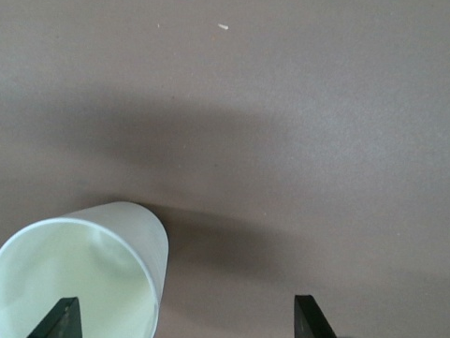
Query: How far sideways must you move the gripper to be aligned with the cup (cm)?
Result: left 6.0 cm
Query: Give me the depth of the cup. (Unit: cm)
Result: roughly 23.6 cm
